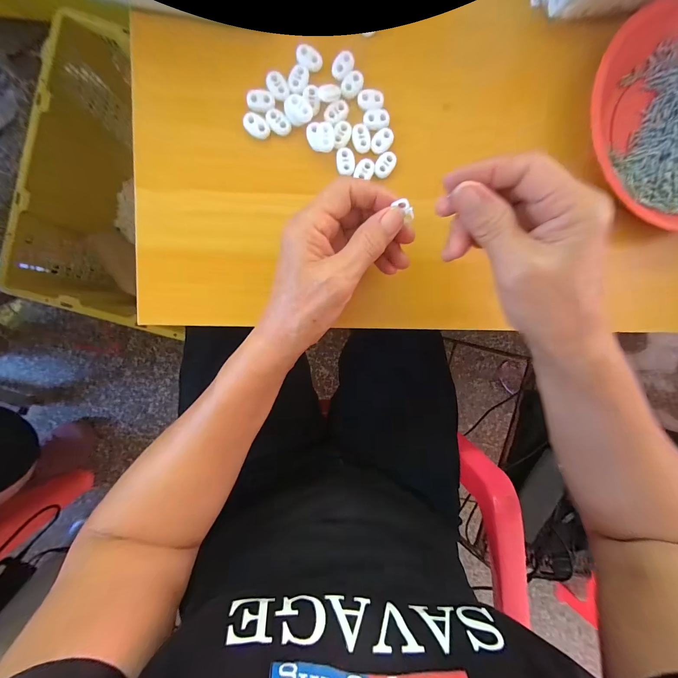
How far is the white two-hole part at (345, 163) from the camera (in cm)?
25.3
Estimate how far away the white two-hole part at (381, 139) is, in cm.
25.2
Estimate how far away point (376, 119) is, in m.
0.25
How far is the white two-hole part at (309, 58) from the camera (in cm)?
24.1
